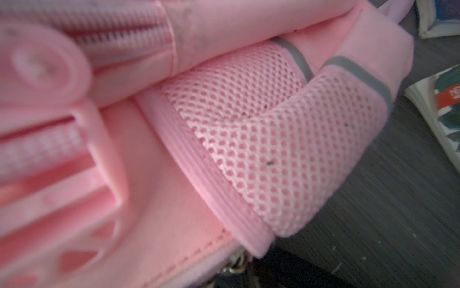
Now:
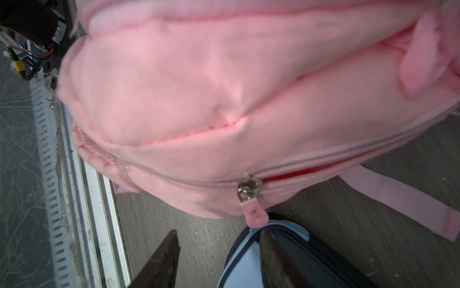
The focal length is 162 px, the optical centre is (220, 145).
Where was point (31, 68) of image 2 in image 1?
out of view
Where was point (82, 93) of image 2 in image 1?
moved
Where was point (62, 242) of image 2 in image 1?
out of view
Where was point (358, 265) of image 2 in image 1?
[322, 260]
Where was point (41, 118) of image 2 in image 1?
out of view
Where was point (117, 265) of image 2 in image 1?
out of view
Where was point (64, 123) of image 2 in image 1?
out of view
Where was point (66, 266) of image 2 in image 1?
out of view
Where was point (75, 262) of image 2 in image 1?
out of view
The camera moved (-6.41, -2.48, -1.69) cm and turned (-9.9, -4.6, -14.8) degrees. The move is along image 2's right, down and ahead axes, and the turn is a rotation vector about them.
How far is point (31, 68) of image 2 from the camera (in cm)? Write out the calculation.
Same point in image 1: out of view, so can't triangulate
Estimated depth ≈ 30.0 cm
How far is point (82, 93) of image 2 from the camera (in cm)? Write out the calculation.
Same point in image 1: it moved, so can't triangulate
Estimated depth ≈ 7.9 cm
